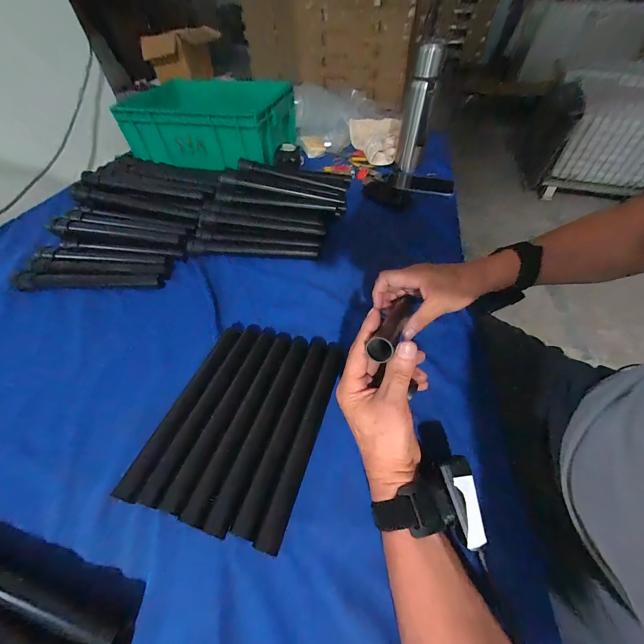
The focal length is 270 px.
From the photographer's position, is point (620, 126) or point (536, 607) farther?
point (620, 126)

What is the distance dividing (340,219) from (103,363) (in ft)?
1.656

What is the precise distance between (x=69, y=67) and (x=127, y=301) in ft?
4.214

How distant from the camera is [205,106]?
3.048ft

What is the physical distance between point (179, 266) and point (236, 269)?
107mm

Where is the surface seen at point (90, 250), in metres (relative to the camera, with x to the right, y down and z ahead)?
(-0.448, -0.138, 0.528)

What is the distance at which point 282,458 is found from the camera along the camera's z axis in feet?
0.997

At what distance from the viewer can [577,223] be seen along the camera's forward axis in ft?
1.139

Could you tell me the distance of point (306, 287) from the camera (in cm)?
47.7

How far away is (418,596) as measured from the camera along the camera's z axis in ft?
0.657

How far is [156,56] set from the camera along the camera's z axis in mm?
1338

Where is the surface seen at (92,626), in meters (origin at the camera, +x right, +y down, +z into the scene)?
(-0.184, 0.244, 0.219)

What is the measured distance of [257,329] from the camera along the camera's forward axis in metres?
0.407

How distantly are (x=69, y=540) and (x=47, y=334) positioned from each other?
0.985ft

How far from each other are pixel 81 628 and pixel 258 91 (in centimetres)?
118.3

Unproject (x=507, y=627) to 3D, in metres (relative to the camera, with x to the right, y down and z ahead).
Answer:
(0.177, 0.291, 0.259)

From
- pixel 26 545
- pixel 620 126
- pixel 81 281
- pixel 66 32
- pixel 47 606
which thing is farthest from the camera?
pixel 620 126

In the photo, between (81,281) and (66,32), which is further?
(66,32)

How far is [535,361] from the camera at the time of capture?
451 mm

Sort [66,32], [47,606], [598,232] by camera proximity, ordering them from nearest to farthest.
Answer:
[47,606]
[598,232]
[66,32]

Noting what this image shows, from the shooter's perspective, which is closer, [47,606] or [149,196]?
[47,606]

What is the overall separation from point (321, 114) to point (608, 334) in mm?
1495

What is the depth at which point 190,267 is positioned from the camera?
1.654 feet
